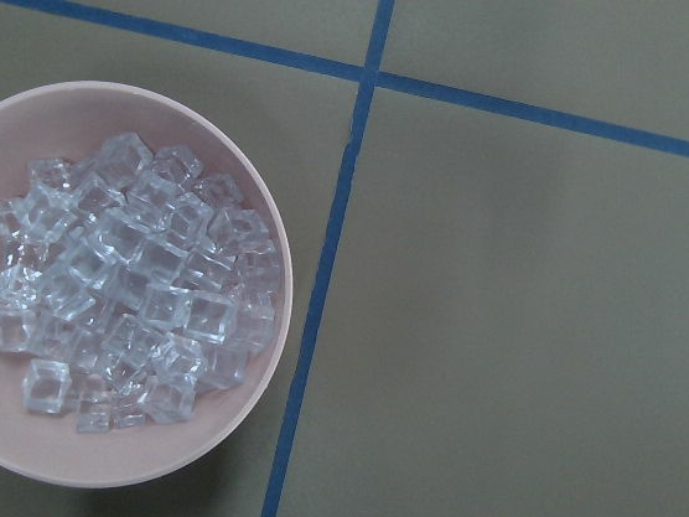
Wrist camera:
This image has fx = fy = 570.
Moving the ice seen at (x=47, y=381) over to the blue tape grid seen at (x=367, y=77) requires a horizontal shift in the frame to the right.
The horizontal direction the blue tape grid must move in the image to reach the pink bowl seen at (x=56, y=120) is left.
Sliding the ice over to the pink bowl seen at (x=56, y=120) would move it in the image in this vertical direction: up.
